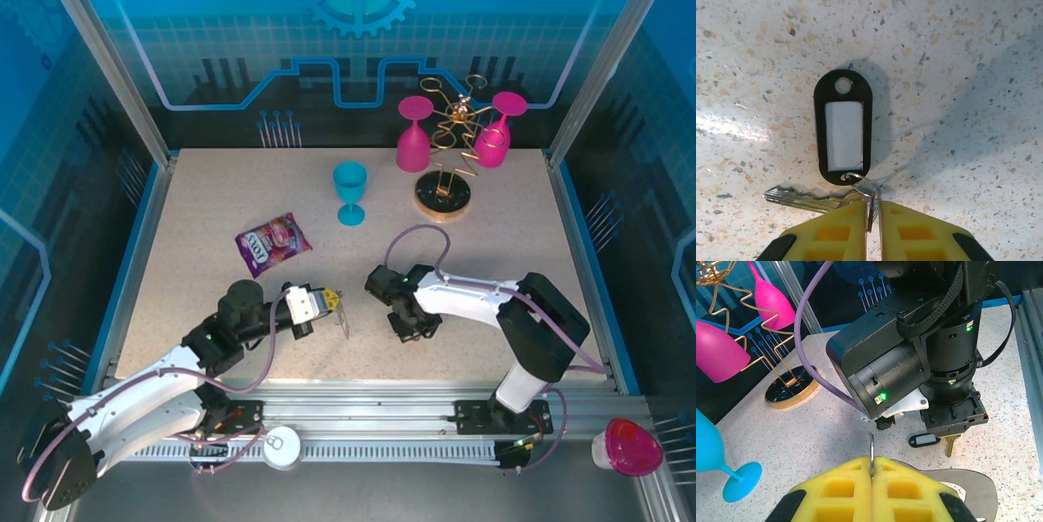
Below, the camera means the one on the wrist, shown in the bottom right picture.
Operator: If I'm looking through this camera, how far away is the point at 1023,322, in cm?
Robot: 47.6cm.
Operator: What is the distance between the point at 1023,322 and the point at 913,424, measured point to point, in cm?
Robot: 37.1cm.
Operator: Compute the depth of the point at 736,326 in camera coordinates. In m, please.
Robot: 0.635m.
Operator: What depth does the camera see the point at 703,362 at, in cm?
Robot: 37.8cm.
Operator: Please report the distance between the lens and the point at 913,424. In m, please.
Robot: 0.354m.
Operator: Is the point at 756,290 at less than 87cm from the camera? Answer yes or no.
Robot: Yes.
